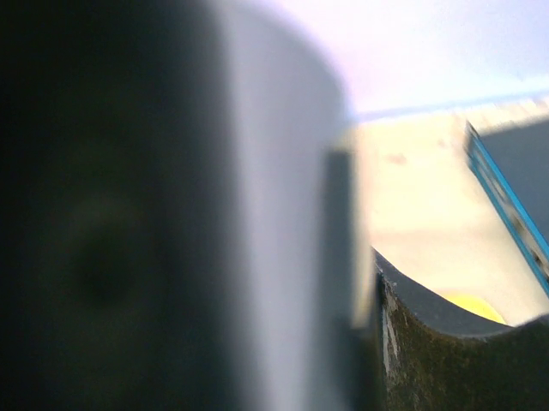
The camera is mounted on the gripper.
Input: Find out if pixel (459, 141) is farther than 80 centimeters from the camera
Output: No
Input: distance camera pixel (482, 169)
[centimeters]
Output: About 36.5 centimeters
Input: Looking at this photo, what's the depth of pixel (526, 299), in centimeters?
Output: About 29.9 centimeters
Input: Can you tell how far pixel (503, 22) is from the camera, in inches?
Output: About 15.5 inches
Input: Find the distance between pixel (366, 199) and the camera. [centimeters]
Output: About 41.1 centimeters
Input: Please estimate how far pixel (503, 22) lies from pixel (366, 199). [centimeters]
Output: About 25.1 centimeters
